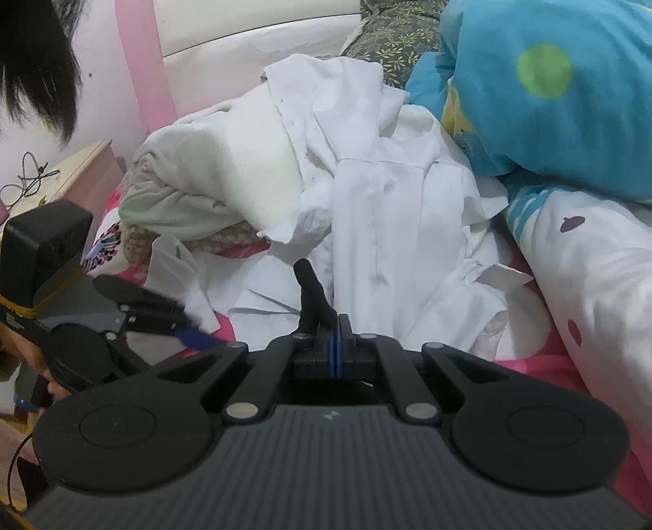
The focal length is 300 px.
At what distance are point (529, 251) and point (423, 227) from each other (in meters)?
0.102

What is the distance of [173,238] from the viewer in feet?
1.022

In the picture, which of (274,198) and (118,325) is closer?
(118,325)

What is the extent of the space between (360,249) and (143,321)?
0.169m

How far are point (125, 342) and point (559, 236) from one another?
1.016 ft

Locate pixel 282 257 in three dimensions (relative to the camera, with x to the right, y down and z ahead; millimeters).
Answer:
(-40, -4, 274)

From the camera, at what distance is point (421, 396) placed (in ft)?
0.203

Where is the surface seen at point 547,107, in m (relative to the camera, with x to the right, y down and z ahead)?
(0.176, -0.123, 0.173)

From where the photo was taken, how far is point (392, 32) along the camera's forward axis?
20.73 inches

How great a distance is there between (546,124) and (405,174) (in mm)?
136

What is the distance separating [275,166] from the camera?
1.001 ft

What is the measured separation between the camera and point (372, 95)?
33.4cm

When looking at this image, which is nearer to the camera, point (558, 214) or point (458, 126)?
point (558, 214)

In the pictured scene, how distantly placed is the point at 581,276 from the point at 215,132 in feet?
1.239

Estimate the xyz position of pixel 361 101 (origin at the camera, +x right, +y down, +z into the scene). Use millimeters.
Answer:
(41, -189, 326)

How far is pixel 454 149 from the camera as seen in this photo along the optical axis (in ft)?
0.931

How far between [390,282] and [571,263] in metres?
0.138

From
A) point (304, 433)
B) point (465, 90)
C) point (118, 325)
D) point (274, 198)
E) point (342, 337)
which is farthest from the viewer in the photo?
point (274, 198)

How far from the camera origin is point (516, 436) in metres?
0.042

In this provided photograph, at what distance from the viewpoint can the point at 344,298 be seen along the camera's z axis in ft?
0.710

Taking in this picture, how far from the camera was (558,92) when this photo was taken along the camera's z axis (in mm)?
160

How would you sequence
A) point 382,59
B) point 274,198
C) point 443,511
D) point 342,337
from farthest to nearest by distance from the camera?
point 382,59 > point 274,198 > point 342,337 > point 443,511
